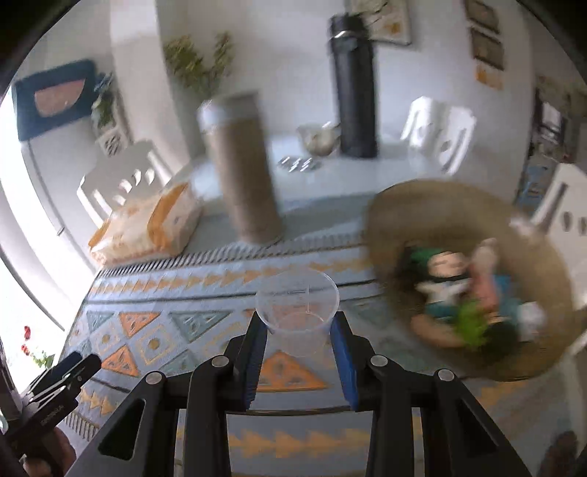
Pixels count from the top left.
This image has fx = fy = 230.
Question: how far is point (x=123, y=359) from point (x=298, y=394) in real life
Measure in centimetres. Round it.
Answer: ~21 cm

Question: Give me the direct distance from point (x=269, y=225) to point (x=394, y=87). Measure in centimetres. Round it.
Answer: ~93 cm

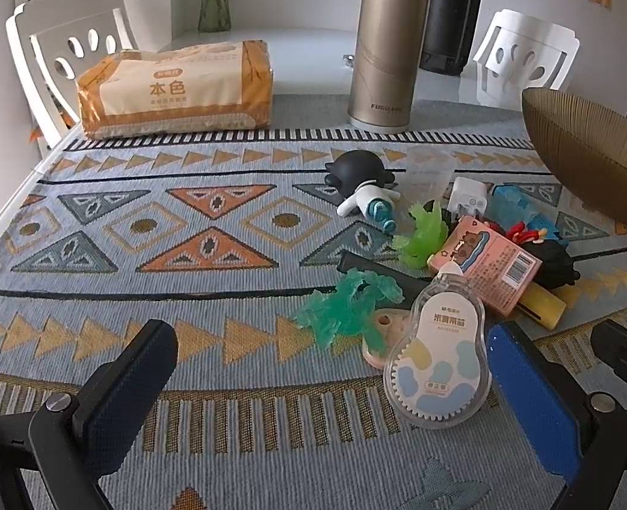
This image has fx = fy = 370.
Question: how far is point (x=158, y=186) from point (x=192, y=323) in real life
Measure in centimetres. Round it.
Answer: ~14 cm

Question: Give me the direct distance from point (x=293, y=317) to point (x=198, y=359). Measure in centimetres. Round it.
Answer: ~5 cm

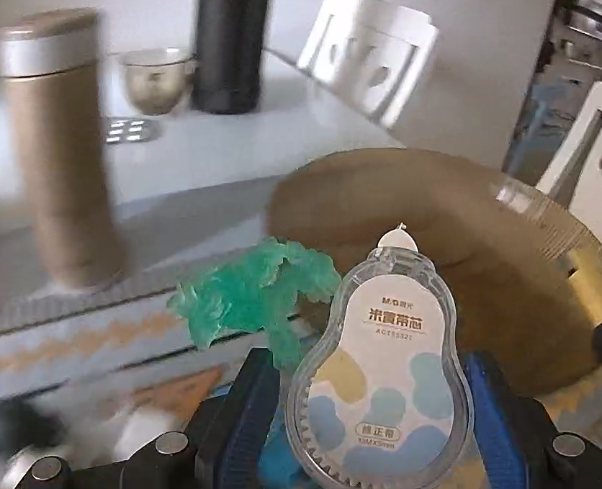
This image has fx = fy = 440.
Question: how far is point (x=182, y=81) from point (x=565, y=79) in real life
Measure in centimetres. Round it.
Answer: ~388 cm

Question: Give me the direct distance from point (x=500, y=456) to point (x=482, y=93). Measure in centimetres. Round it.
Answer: ~160 cm

